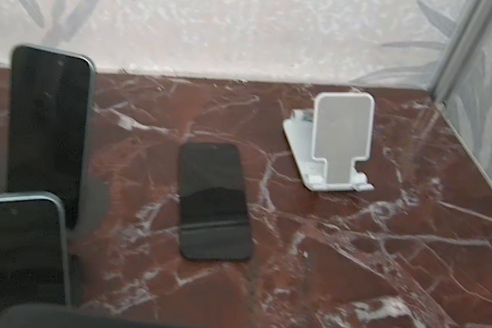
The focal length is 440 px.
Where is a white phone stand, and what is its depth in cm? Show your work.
Location: (330, 134)
Endpoints: (328, 92), (328, 191)
Span in the image = 191 − 92 = 99 px
Real span ≈ 10.2 cm
Distance from the camera = focal length × real span ÷ span in the image = 440 × 10.2 ÷ 99 = 45.3 cm
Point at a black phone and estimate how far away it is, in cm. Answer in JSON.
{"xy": [50, 77], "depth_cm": 35.6}
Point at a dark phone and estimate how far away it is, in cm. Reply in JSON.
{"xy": [2, 234], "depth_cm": 26.6}
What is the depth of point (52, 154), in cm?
37.5
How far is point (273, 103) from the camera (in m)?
0.60
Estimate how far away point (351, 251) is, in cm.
43.5
